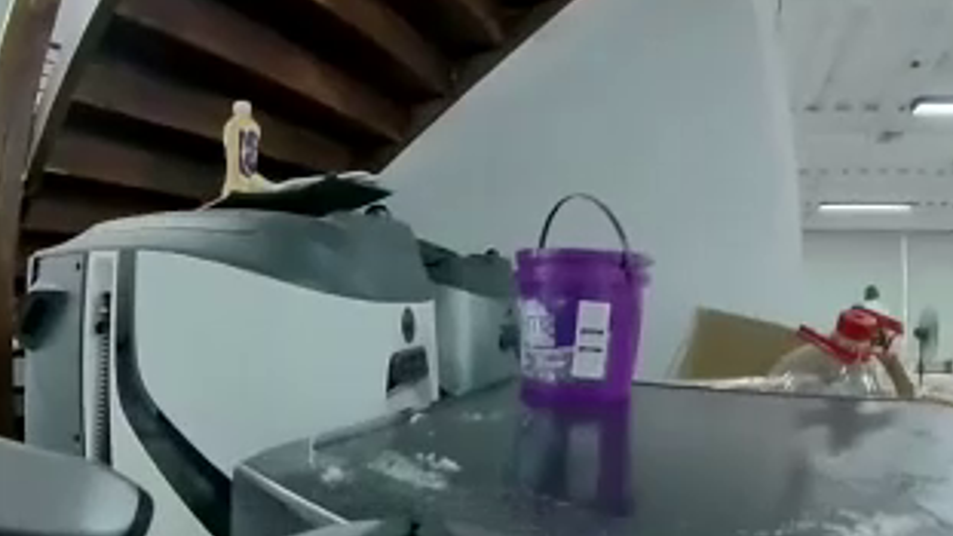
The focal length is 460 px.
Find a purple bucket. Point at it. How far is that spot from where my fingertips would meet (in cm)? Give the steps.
Where the fingertips would meet: pixel (390, 514), depth ≈ 10.7 cm
Purple bucket: pixel (577, 295), depth ≈ 48.2 cm
Forward = object depth - fingertip depth = 48.2 - 10.7 = 37.5 cm
Right of the fingertips ≈ 17.7 cm
Down from the fingertips ≈ -5.5 cm
Total distance = √(forward² + right² + down²) = √(37.5² + 17.7² + (-5.5)²) = 41.8 cm
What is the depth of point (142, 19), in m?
0.92
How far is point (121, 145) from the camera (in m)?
1.29
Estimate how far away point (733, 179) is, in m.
1.31
